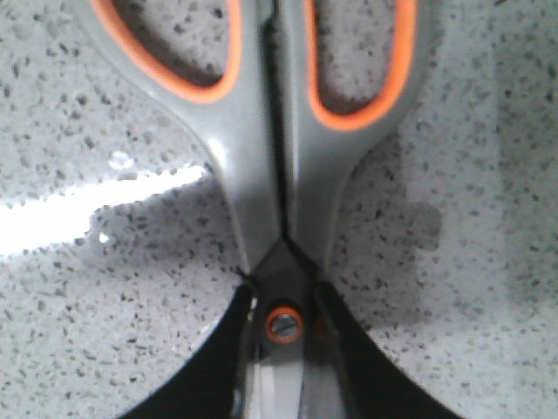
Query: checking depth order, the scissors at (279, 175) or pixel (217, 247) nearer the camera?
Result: The scissors at (279, 175).
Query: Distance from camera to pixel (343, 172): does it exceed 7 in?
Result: No.
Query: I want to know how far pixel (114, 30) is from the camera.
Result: 0.085 m.
